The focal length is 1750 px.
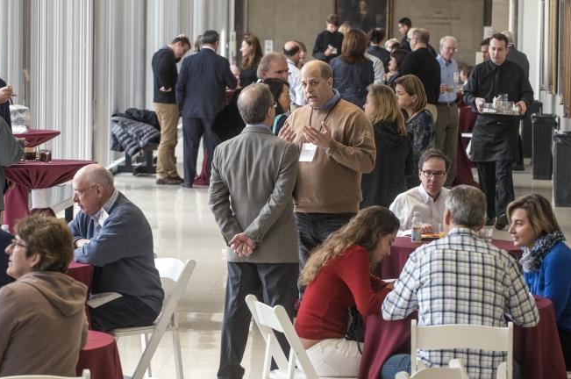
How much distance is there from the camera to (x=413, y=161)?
1170 centimetres

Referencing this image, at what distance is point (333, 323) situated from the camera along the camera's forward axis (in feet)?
22.5

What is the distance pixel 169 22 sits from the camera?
96.6 feet

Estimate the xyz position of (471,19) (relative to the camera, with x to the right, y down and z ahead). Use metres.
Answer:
(4.42, -4.03, 41.51)

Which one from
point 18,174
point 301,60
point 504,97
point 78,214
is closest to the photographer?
point 78,214

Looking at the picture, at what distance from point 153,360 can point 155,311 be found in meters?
1.42

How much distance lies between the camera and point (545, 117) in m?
22.2

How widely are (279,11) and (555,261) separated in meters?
35.4

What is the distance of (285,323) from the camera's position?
246 inches

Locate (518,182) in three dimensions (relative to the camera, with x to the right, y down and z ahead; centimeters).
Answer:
(281, -8, 2105)

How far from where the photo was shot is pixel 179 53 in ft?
69.5

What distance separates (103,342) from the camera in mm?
5945

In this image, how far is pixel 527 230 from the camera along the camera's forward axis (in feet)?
23.7

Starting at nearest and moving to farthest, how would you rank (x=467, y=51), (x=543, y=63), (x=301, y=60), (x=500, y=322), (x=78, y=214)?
(x=500, y=322)
(x=78, y=214)
(x=301, y=60)
(x=543, y=63)
(x=467, y=51)

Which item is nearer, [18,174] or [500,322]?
[500,322]

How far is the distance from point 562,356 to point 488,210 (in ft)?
29.7

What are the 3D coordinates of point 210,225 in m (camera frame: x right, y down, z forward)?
(-0.69, 0.33, 16.06)

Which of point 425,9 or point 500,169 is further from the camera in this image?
point 425,9

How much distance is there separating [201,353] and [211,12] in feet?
97.1

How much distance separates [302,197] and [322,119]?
0.41 m

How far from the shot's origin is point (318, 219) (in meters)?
8.90

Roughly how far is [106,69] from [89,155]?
5.11 feet

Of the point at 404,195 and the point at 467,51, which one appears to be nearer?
the point at 404,195
